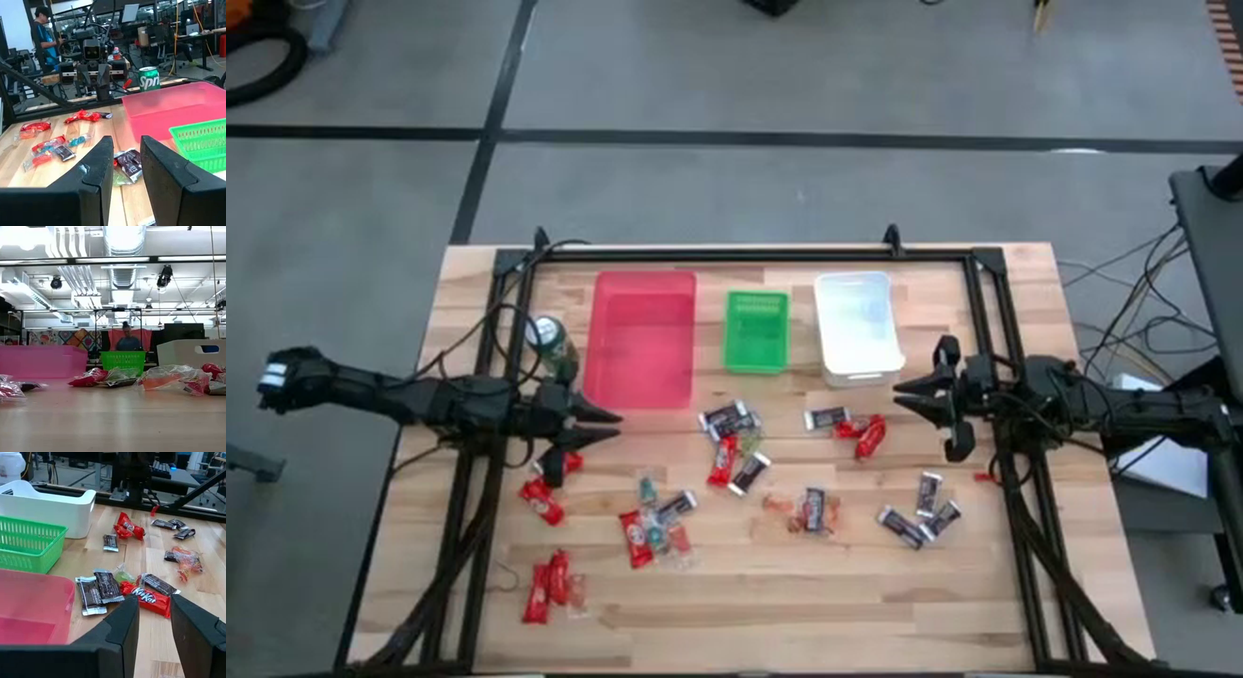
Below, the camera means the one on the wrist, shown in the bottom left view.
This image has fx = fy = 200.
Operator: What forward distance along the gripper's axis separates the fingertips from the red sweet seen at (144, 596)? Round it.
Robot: About 17 centimeters.
